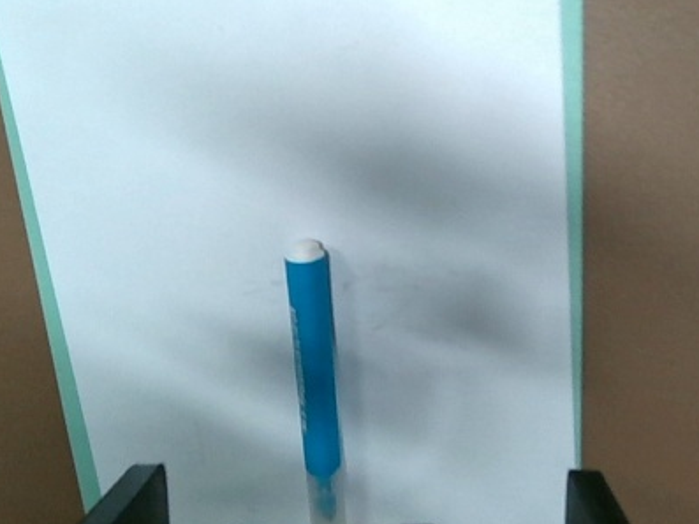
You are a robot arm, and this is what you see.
**How far is the surface at (400, 410) located from the surface at (217, 269)?**
9.6 cm

**From where this photo was taken, how far away is the surface at (400, 410)?**
29.0 cm

**Which one's further back, the surface at (666, 80) or the surface at (217, 269)?**
the surface at (217, 269)

**Can you estimate how far the surface at (543, 2) is from the surface at (196, 410)?**
21.7 cm

**Which is further off, the surface at (196, 410) or the surface at (543, 2)?**
the surface at (196, 410)

**Let me know the depth of the surface at (386, 180).**
26.3 cm

